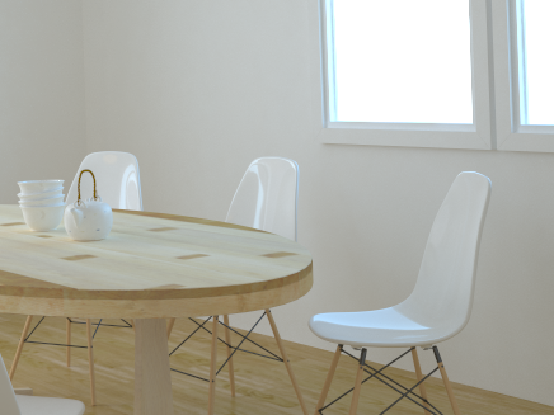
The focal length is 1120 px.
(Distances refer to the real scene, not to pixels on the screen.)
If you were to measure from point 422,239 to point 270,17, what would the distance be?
4.11 ft

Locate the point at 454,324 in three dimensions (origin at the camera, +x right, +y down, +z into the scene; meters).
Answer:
(0.49, 0.32, 3.24)

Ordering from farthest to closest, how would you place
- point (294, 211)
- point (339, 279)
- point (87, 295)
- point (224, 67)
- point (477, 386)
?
point (224, 67) > point (339, 279) > point (477, 386) > point (294, 211) > point (87, 295)

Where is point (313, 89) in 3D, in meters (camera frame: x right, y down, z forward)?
(0.15, -0.50, 4.81)

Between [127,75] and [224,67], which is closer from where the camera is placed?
[224,67]

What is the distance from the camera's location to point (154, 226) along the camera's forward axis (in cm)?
363

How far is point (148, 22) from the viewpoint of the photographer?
5731 mm

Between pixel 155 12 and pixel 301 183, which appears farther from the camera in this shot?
pixel 155 12

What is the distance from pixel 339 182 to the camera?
4.82 metres

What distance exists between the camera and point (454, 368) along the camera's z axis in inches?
176

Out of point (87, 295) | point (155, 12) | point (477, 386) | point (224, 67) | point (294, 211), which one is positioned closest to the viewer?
point (87, 295)

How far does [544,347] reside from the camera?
4158 mm

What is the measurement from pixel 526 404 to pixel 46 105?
10.2 feet

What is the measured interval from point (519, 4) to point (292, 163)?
0.99m

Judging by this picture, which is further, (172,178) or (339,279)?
(172,178)

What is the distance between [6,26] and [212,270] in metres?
3.51

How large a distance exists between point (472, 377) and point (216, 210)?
1.58 m

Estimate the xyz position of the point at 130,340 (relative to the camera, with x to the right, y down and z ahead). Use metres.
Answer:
(-0.67, 0.61, 5.22)

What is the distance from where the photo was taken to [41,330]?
5.45 metres

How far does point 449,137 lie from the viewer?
14.1ft

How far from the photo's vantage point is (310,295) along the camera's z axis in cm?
503

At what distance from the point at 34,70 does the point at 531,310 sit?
308 centimetres

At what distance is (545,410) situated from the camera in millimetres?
4118
